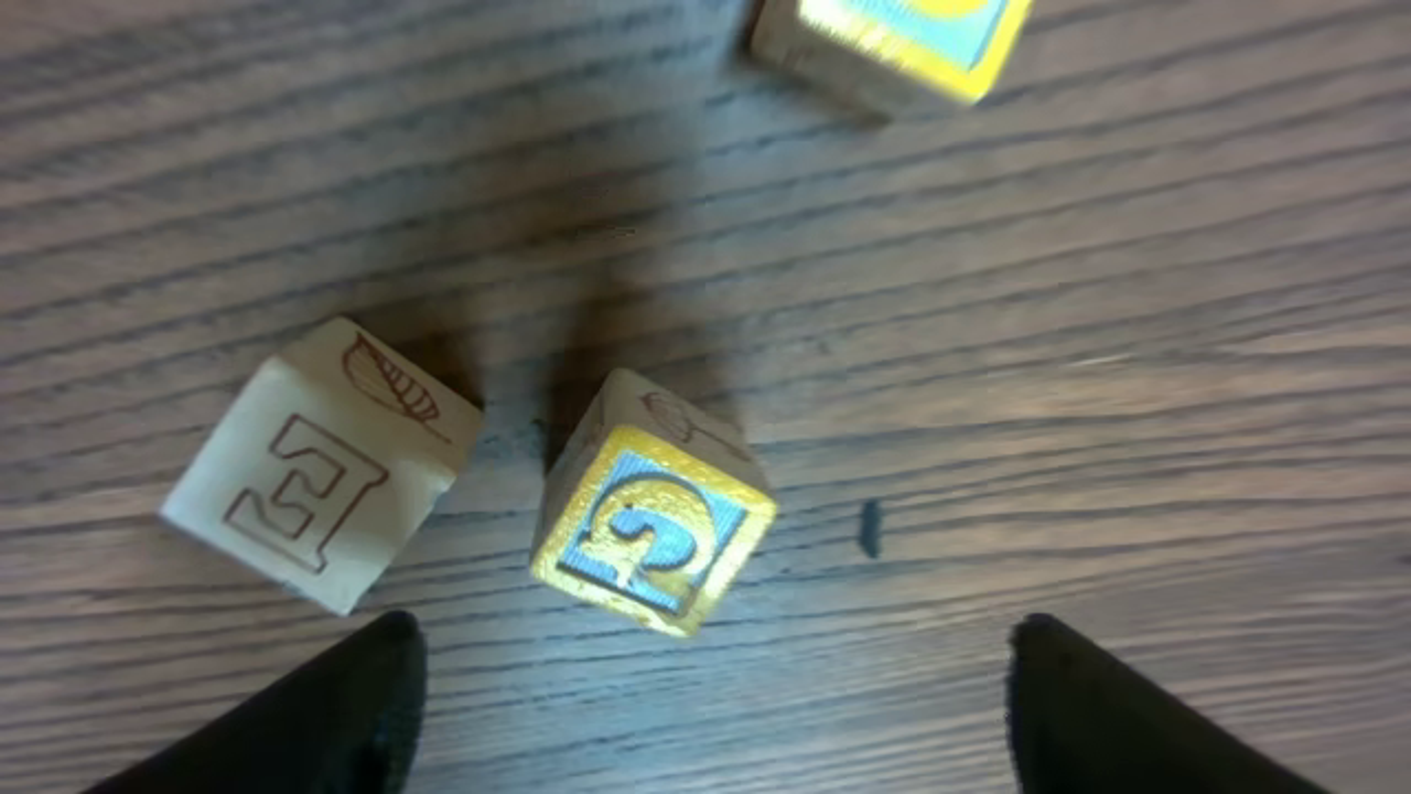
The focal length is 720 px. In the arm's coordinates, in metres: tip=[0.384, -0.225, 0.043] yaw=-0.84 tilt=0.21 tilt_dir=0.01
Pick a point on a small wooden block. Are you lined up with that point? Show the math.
Small wooden block: at (885, 51)
Where the gripper would land: (686, 581)
Error right in the picture ≈ 0.026 m
Error up in the picture ≈ 0.076 m
Picture right, in the arm's axes = (cos(yaw), sin(yaw)) = (cos(-0.84), sin(-0.84)) = (0.667, -0.745)
Picture up, in the arm's axes = (-sin(yaw), cos(yaw)) = (0.745, 0.667)
Move = error right × picture right + error up × picture up = 0.026 × (0.667, -0.745) + 0.076 × (0.745, 0.667) = (0.074, 0.031) m
New position = tip + move = (0.384, -0.225) + (0.074, 0.031) = (0.458, -0.194) m
Length of the move = √(0.074² + 0.031²) = 0.080 m
Lined up (within 0.02 m)? 0.080 ≥ 0.02, so no
